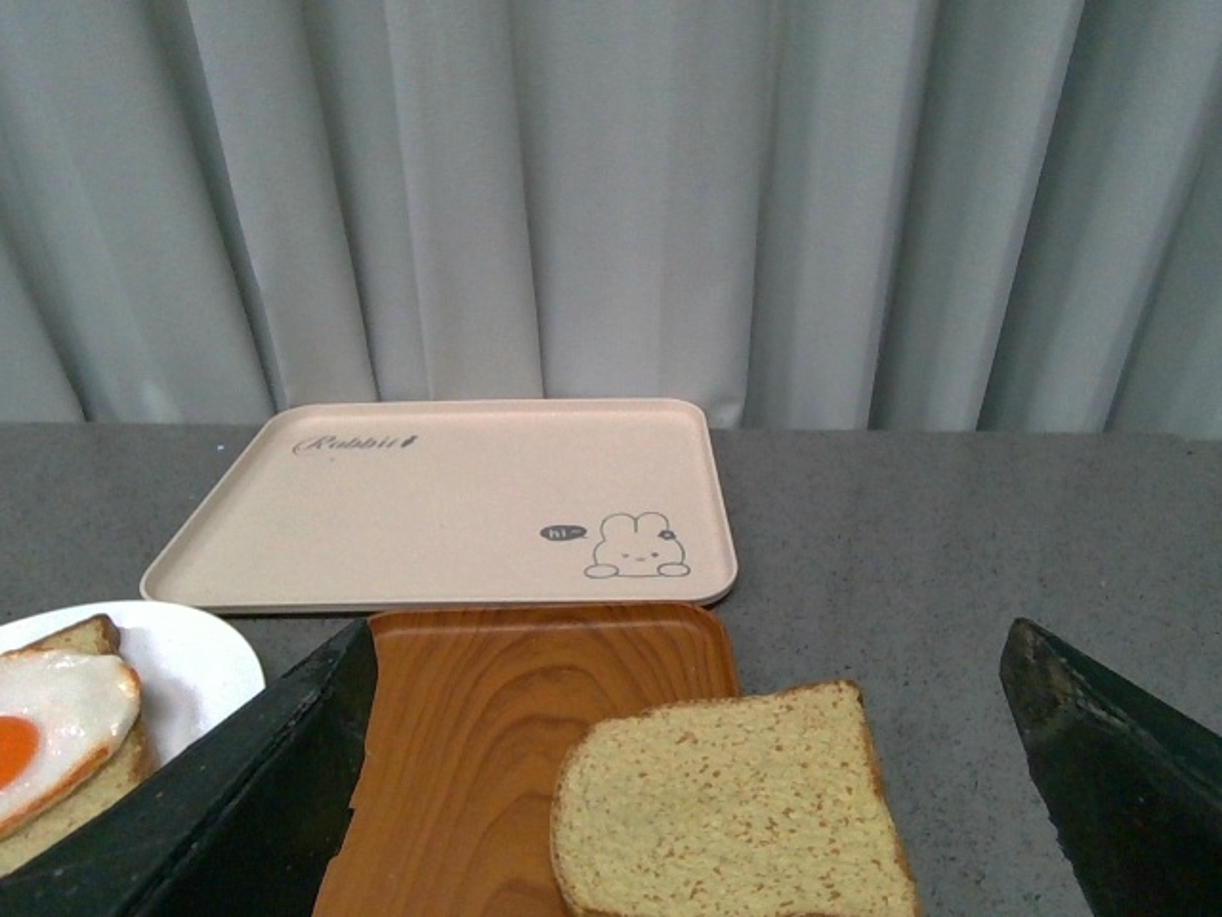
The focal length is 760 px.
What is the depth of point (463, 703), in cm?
39.9
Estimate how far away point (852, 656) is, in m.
0.428
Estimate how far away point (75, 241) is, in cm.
59.5
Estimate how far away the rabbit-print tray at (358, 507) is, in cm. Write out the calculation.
Physical size ~ 37.5 cm
Edges: (193, 512), (720, 498)
Size in the image = sqrt((720 - 193)**2 + (512 - 498)**2) = 527 px
Depth = focal length * physical size / size in the image = 760 * 37.5 / 527 = 54.1 cm
